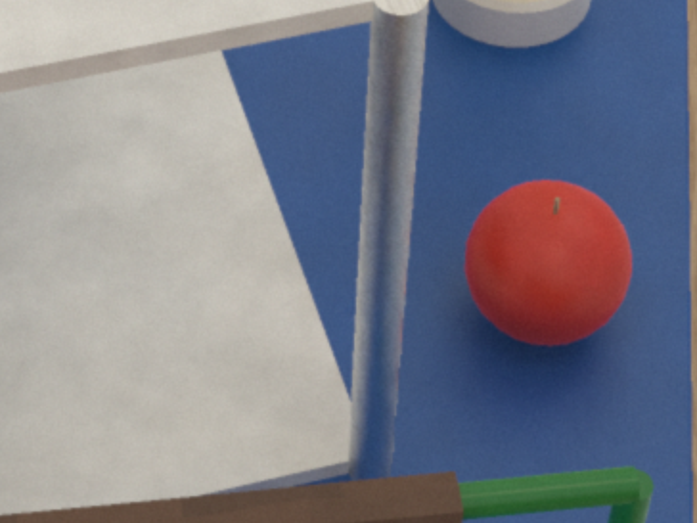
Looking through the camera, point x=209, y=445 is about 1056mm away.
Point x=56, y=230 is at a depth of 1137mm.
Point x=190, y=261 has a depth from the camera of 1127mm.
